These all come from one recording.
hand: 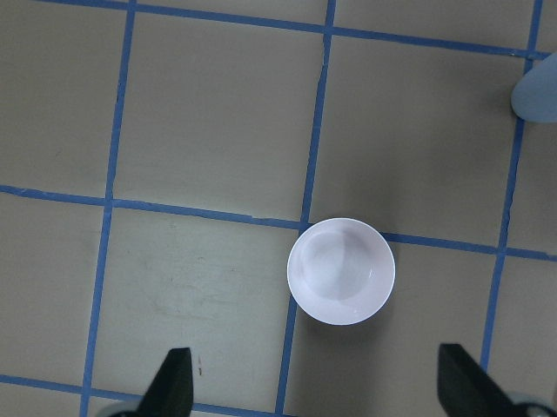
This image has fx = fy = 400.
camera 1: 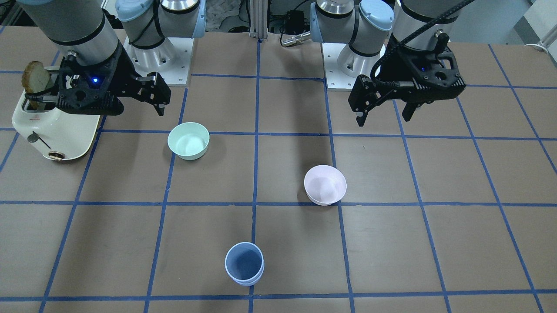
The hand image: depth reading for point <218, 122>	48.9cm
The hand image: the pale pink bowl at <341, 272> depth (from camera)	48.8cm
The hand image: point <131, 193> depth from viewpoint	49.3cm
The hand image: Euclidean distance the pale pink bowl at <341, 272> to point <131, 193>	27.3cm
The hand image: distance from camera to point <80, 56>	49.0cm
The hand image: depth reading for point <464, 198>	48.5cm
